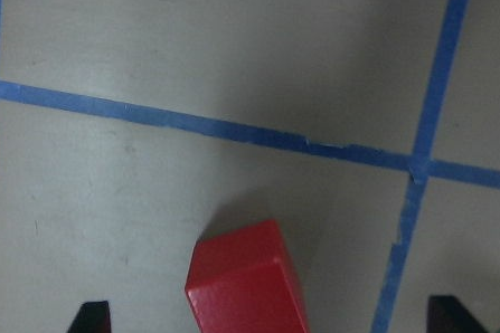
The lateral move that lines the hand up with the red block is 0.2 inches to the left.
